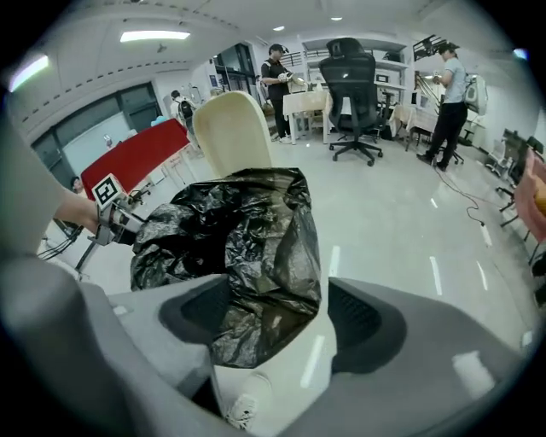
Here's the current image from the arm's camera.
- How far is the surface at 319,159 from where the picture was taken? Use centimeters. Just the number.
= 136.7
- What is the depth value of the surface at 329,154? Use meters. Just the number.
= 1.439
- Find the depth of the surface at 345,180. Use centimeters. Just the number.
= 99.3
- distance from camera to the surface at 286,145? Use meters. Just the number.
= 1.969
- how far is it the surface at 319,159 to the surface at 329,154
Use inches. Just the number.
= 8.4
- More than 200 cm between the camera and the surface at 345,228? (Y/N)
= N.
